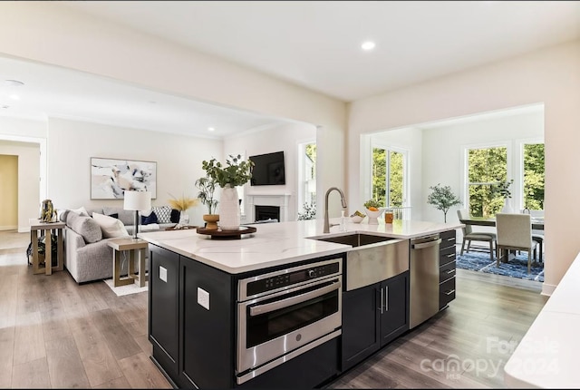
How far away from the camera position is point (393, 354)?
2047 millimetres

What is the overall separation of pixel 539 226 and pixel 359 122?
10.1 ft

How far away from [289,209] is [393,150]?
2.70 m

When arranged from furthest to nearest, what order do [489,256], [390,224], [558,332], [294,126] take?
[294,126], [489,256], [390,224], [558,332]

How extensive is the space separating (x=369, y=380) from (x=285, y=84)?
3.57 m

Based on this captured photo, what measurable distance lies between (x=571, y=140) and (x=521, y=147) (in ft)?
11.3

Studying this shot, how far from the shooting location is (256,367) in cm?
136

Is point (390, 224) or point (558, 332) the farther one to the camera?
point (390, 224)

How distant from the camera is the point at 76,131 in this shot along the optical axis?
6090mm

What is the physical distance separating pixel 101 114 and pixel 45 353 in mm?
5172

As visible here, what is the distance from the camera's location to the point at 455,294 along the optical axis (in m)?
3.09

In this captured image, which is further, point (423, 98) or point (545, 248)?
point (423, 98)

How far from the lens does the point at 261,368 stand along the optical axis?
1.37 metres

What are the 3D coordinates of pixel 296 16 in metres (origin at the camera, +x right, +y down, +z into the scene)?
(0.02, -0.41, 0.67)

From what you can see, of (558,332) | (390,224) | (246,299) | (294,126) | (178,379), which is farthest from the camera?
(294,126)

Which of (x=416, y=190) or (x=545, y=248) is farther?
(x=416, y=190)

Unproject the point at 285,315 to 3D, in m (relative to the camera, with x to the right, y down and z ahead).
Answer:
(-0.02, 0.60, 1.47)

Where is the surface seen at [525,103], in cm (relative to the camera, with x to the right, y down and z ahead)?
(242, -94, 301)

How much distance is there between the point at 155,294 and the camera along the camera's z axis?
6.44ft

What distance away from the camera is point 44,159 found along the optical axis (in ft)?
20.5

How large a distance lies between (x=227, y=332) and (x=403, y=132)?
6.58m

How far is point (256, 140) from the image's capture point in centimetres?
733

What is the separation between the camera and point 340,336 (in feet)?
5.74
